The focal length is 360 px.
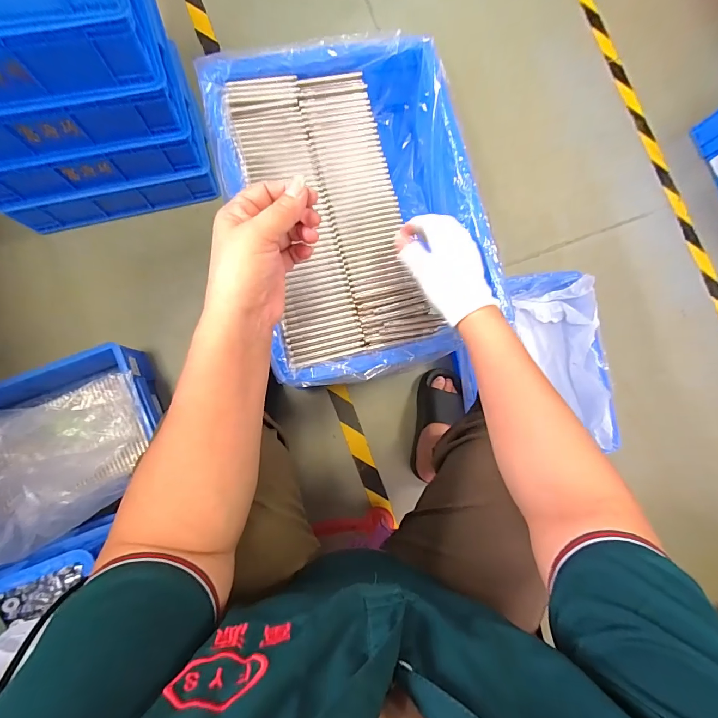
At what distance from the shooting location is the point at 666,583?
23.8cm

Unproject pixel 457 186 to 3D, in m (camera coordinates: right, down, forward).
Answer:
(0.128, -0.224, 0.470)

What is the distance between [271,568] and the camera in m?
0.373

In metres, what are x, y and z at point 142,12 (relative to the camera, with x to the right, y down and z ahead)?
(-0.306, -0.489, 0.512)

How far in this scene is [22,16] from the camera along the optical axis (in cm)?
42.3

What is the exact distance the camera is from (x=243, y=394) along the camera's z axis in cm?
28.7

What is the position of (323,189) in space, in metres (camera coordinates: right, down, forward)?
(-0.046, -0.219, 0.470)

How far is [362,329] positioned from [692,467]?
1100 mm

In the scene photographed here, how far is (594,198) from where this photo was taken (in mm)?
936

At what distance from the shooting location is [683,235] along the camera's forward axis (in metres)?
0.949

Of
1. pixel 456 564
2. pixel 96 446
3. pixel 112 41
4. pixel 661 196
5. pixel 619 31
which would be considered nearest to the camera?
pixel 456 564

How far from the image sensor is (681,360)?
97.9cm

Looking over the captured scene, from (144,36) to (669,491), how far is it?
1.476 m

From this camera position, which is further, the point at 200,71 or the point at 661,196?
the point at 661,196

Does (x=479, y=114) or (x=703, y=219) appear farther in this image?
(x=703, y=219)

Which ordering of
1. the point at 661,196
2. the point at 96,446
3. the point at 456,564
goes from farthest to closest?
the point at 661,196 > the point at 96,446 > the point at 456,564

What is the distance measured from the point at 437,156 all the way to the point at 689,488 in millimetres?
1108

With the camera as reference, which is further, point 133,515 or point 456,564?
point 456,564

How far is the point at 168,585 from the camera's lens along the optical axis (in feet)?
0.789

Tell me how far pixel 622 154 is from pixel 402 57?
29.10 inches

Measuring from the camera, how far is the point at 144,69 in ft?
1.686

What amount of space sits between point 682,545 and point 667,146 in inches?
42.90

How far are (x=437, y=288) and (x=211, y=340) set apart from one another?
0.752 feet
